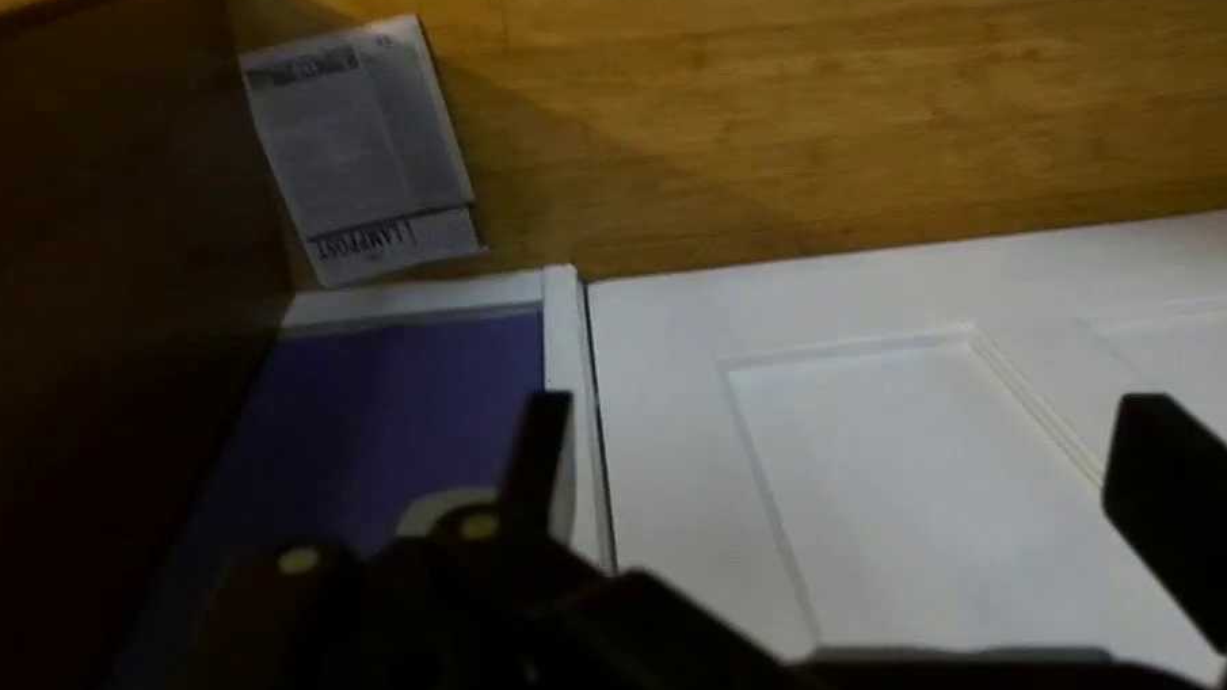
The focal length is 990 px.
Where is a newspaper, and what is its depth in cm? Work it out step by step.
Location: (350, 111)
Edge pixels: (331, 32), (392, 270)
Size in pixels = √((392 - 331)² + (270 - 32)²) = 246 px
True size ≈ 27.6 cm
Distance from the camera = focal length × true size / size in pixels = 990 × 27.6 / 246 = 111.1 cm
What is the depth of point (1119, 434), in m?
0.154
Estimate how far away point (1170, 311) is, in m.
1.051
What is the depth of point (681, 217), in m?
1.198
